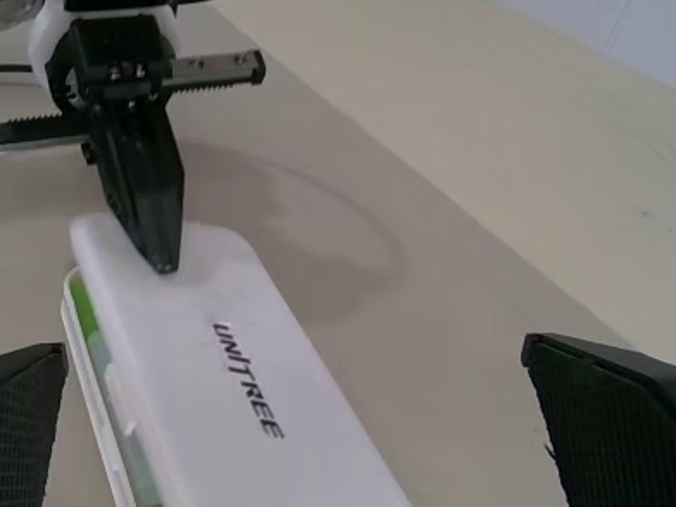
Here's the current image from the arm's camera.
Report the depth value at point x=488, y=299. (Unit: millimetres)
I'd estimate 372 mm.

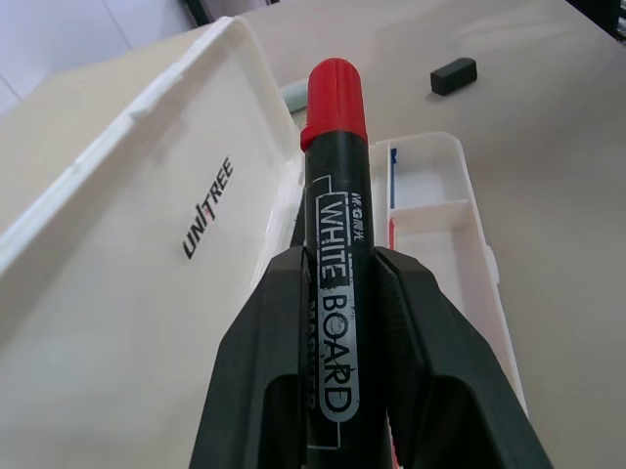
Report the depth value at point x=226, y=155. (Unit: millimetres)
I'd estimate 150 mm.

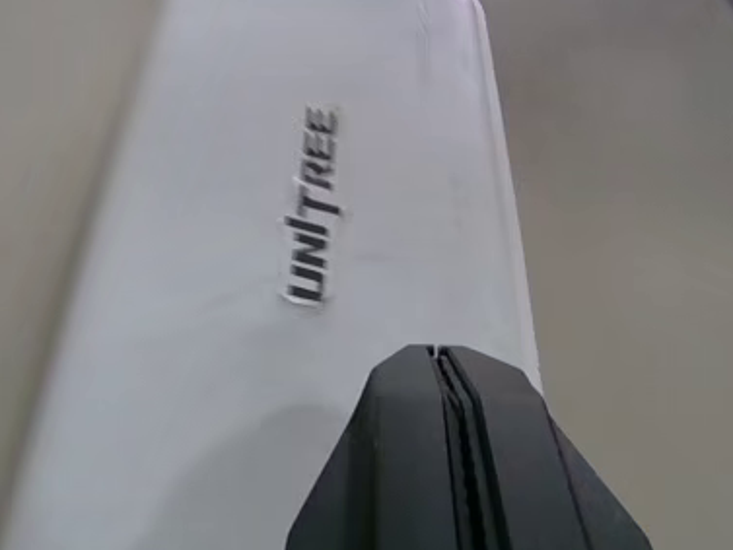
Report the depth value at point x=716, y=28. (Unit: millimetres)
I'd estimate 271 mm.

